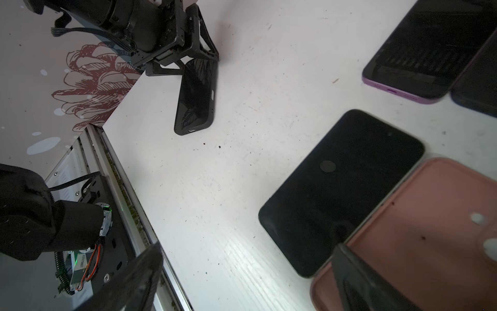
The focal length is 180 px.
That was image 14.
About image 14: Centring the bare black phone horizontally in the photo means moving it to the left.
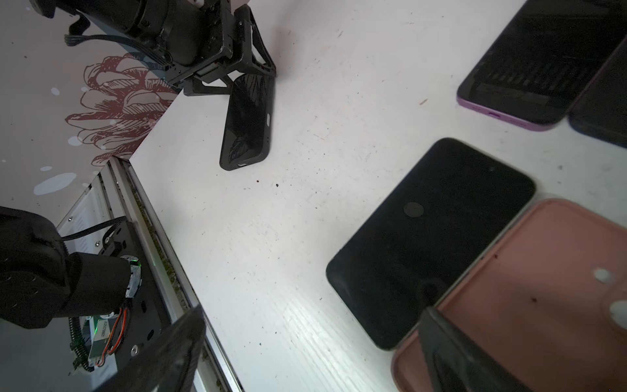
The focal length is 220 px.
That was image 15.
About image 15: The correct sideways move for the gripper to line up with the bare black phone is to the right.
